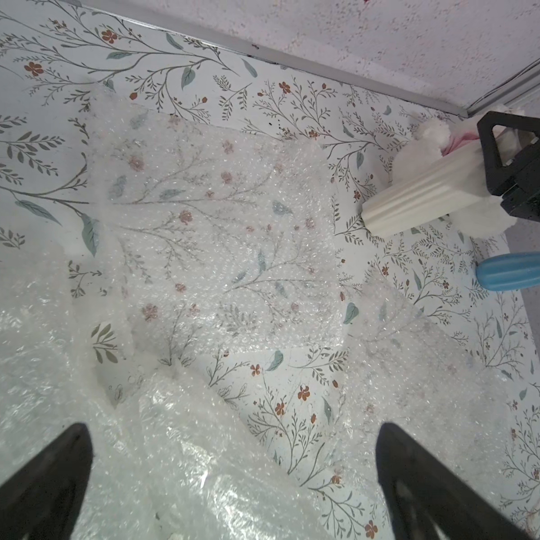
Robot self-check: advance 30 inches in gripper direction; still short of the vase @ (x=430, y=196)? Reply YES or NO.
NO
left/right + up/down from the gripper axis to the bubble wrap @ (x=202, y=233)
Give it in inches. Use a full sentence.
It's 1.6 inches to the left and 1.2 inches down in the gripper's frame.
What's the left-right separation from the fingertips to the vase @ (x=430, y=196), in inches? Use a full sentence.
The lateral move that lines the hand up with the vase @ (x=430, y=196) is 8.8 inches to the right.
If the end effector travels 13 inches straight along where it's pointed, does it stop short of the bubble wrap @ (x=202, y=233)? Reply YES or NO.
NO
